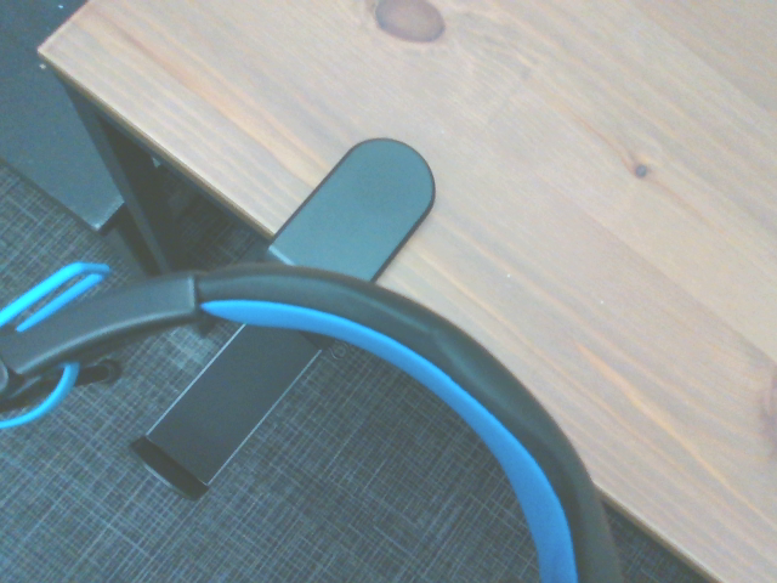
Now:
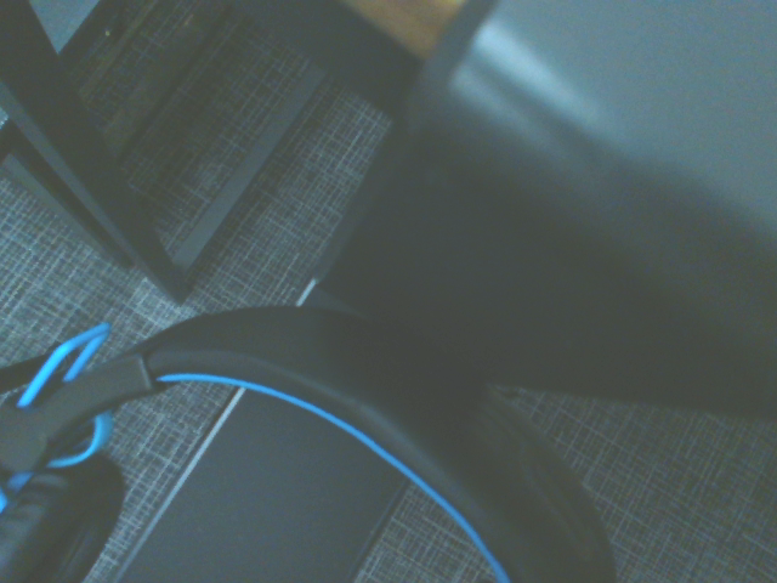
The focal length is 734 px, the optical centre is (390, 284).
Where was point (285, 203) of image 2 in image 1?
hidden
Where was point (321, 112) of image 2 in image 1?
hidden
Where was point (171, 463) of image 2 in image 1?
hidden
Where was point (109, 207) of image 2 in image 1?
[175, 264]
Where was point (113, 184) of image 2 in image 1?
[179, 251]
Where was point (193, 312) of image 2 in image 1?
[216, 344]
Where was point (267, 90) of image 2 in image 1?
hidden
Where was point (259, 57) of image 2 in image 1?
hidden
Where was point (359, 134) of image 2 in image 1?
hidden
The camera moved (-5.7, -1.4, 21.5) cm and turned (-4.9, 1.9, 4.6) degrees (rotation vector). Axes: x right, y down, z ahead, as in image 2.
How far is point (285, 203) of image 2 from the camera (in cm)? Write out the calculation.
Same point in image 1: hidden, so can't triangulate
Estimated depth ≈ 78.8 cm
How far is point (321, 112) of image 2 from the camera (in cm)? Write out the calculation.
Same point in image 1: hidden, so can't triangulate
Estimated depth ≈ 79.8 cm
